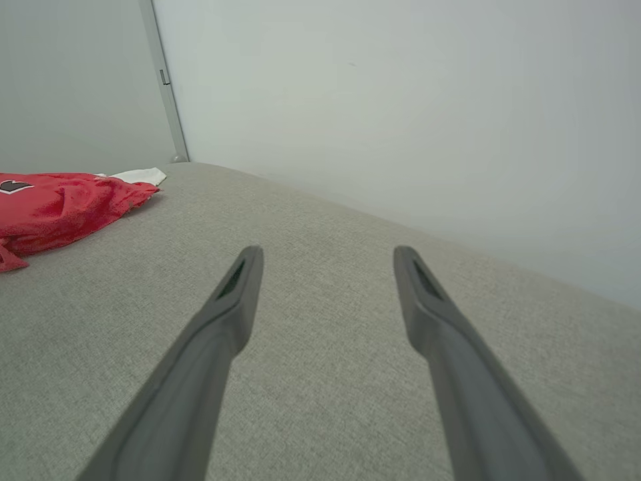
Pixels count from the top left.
(1) Pick the nearer of the point at <298, 290> and the point at <168, 179>. Answer in JSON.
Solution: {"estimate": "point at <298, 290>"}
(2) Relative to the point at <79, 357>, how far back does the point at <627, 169> sit, in meters? Answer in JSON.
Solution: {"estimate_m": 0.137}
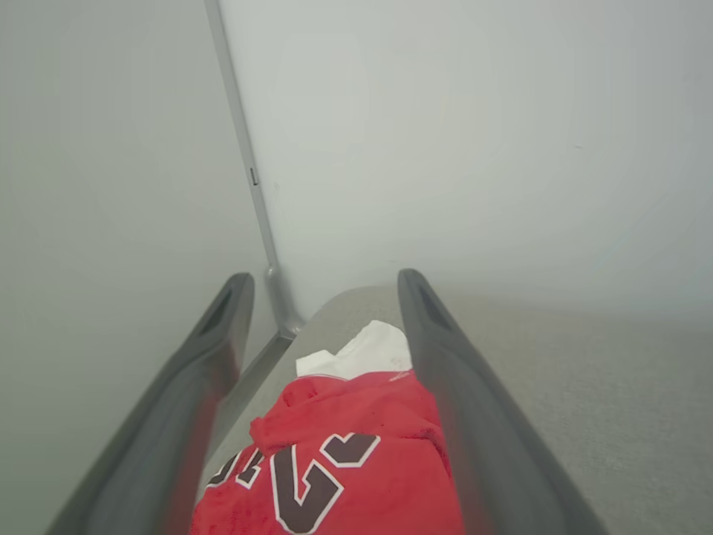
(3) Pick the nearer of the point at <47, 105> and the point at <95, 355>. Answer in JSON.
Solution: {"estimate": "point at <47, 105>"}
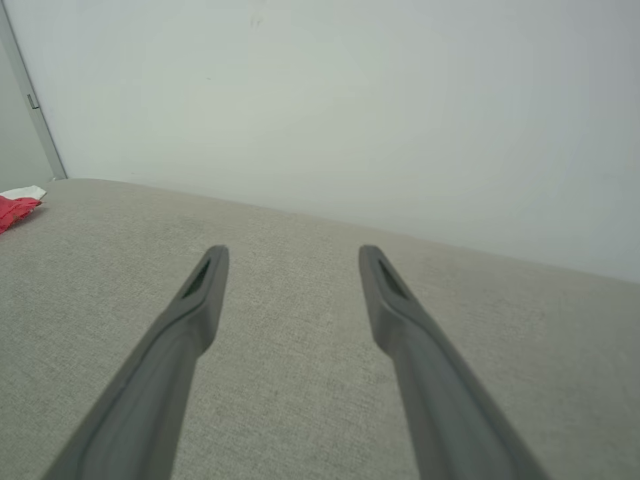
(4) Pick the nearer of the point at <355, 51> and the point at <345, 354>. Answer in JSON.
Solution: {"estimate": "point at <345, 354>"}
